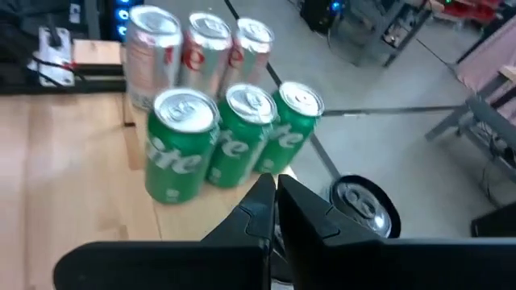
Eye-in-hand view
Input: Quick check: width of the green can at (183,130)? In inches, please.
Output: 2.3 inches
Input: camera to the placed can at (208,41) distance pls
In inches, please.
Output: 12.6 inches
